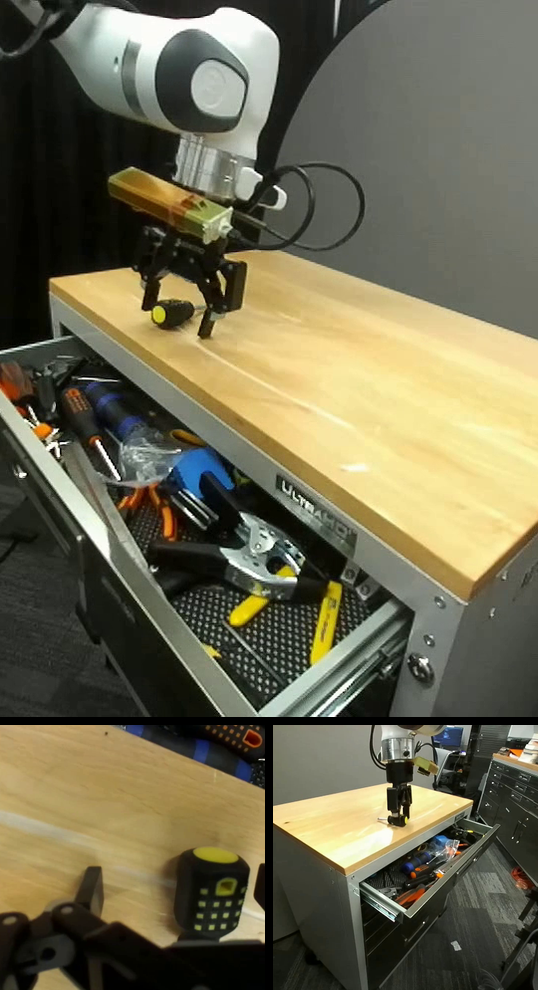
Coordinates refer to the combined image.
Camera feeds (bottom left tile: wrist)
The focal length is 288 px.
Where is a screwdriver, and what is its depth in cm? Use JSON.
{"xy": [213, 898], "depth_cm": 15.3}
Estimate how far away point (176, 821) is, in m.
0.17
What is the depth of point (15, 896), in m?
0.17
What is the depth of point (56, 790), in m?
0.16
